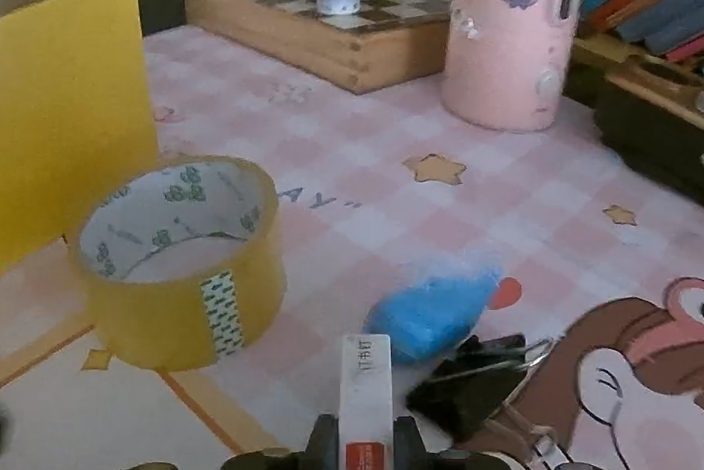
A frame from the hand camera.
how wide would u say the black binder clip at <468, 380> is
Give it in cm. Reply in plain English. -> In reality, the black binder clip at <468, 380> is 2.4 cm wide.
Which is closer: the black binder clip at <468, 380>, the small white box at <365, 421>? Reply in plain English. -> Measured from the camera, the closer of the black binder clip at <468, 380> and the small white box at <365, 421> is the small white box.
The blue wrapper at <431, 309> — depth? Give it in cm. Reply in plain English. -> Looking through the camera, the blue wrapper at <431, 309> is about 18.8 cm away.
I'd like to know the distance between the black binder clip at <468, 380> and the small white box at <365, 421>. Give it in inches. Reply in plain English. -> The 3D distance between the black binder clip at <468, 380> and the small white box at <365, 421> comes to 2.5 in.
